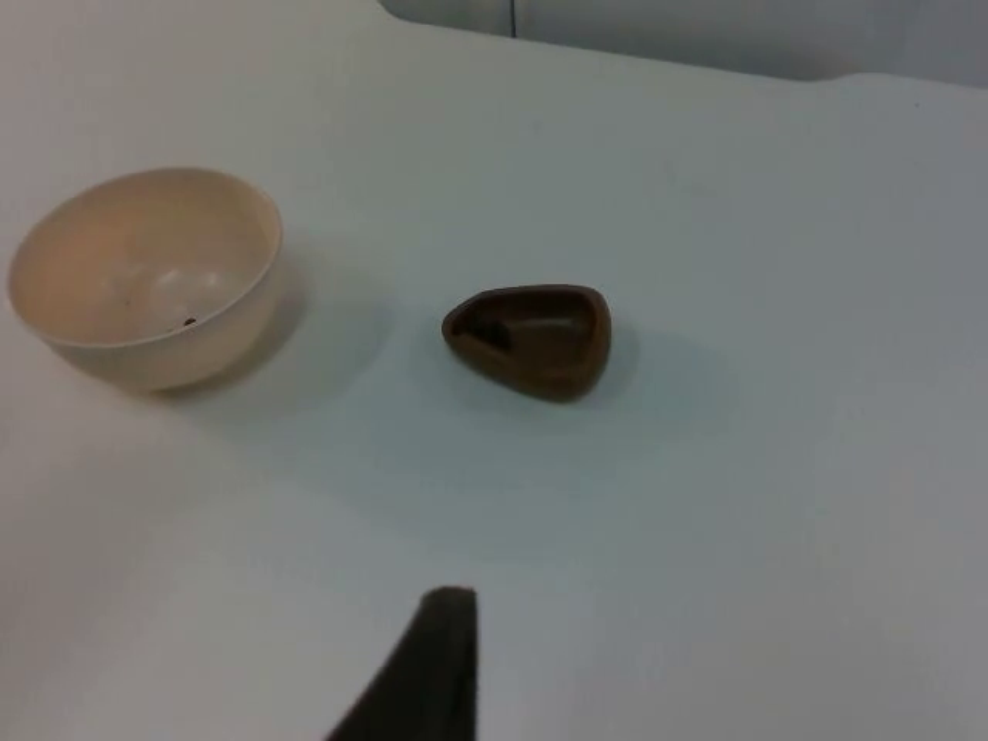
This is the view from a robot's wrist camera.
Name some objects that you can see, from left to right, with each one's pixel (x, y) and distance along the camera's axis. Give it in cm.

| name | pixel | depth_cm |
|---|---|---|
| beige bowl | [152, 280] | 57.5 |
| brown wooden bowl | [551, 341] | 52.9 |

